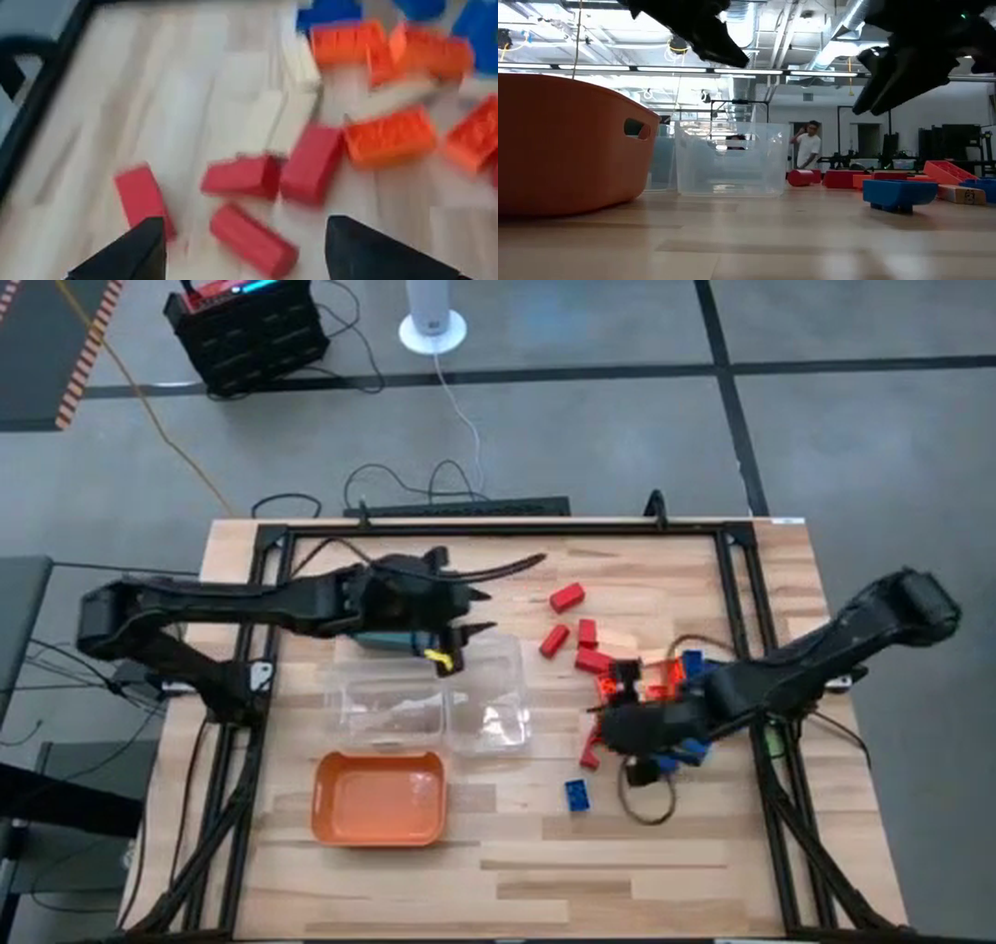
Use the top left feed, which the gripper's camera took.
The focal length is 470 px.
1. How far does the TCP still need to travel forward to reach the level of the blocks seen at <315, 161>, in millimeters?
I'd say 236mm.
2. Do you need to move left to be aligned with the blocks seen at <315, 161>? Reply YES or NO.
NO.
